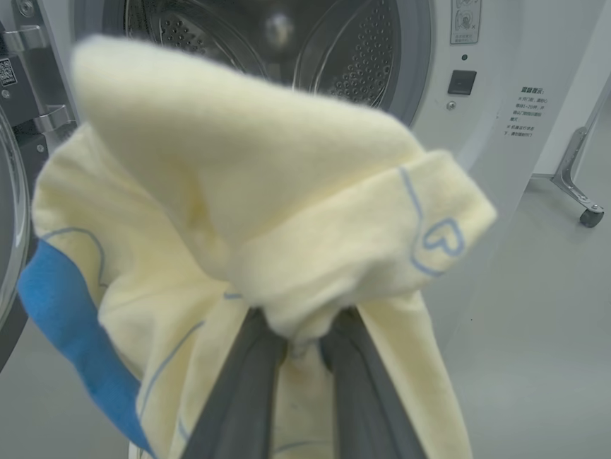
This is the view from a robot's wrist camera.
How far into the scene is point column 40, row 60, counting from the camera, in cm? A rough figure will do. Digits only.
30
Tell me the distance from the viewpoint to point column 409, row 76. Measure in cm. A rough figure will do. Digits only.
31
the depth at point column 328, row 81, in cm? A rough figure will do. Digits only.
35
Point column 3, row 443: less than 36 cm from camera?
No
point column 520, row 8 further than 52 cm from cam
No
